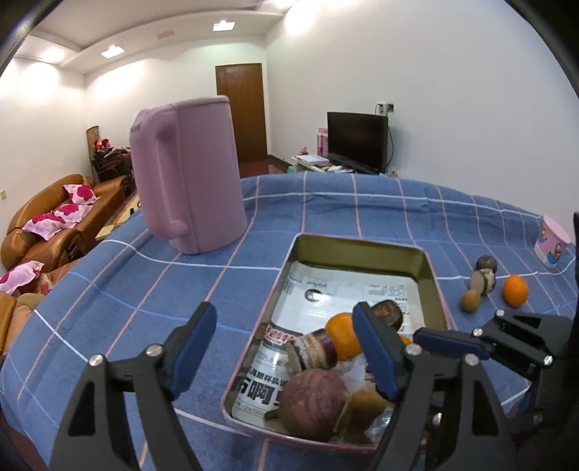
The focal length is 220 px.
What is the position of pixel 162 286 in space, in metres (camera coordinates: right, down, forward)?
(-0.152, 0.049, 0.246)

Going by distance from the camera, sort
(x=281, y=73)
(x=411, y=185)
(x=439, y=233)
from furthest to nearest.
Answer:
(x=281, y=73) → (x=411, y=185) → (x=439, y=233)

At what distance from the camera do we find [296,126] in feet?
9.52

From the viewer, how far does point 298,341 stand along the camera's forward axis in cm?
14.9

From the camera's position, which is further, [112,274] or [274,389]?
[112,274]

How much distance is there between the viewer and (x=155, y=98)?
2.76m

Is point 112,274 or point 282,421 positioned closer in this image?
point 282,421

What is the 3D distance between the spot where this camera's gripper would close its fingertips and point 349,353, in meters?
0.07

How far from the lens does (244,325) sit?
19.8cm

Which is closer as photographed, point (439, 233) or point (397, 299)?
point (397, 299)

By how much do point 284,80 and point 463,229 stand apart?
11.682ft

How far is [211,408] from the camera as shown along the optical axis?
0.422 feet

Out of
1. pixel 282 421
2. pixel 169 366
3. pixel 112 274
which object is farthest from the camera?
pixel 112 274

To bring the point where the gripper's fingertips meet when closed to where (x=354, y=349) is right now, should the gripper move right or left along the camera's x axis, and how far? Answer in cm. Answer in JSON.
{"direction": "right", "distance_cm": 5.4}

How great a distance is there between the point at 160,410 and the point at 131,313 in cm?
21.7

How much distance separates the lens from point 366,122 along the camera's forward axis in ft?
4.64

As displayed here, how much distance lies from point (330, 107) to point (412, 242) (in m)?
2.31

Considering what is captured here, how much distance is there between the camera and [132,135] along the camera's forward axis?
0.17m

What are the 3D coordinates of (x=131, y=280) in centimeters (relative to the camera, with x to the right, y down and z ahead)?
(-20.6, 4.4, 24.8)

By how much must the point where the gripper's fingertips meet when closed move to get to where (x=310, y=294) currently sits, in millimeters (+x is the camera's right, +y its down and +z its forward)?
(29, 15, 98)

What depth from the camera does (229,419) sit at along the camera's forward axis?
0.298 feet

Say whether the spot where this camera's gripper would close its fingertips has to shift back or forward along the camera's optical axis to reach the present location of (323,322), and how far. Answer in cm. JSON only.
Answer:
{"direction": "forward", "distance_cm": 6.7}

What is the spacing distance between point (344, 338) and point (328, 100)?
2543 mm

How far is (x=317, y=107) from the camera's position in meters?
2.25

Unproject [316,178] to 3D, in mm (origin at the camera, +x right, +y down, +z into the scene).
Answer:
(60, -126, 387)

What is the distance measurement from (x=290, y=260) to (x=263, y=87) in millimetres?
4520

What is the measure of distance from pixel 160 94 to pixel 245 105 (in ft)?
5.42
